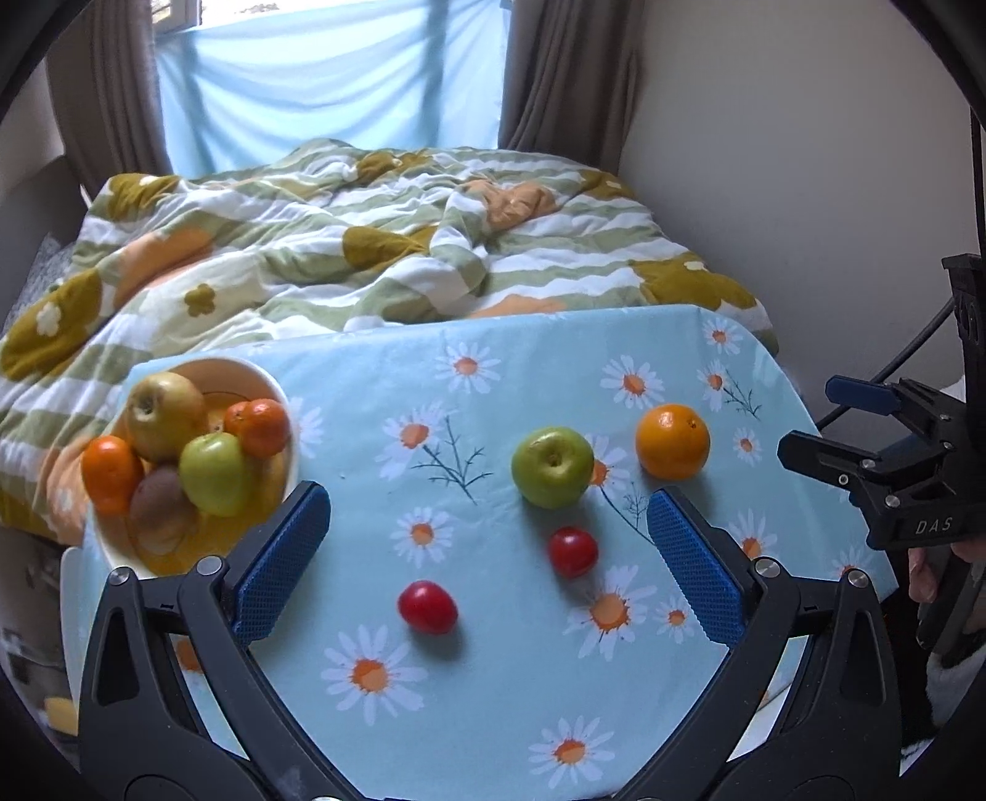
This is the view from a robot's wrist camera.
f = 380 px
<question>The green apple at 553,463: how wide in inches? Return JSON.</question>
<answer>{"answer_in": 2.0}</answer>
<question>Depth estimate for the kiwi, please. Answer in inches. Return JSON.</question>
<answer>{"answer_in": 6.8}</answer>
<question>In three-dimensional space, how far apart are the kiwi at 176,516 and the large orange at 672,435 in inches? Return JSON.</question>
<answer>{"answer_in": 13.4}</answer>
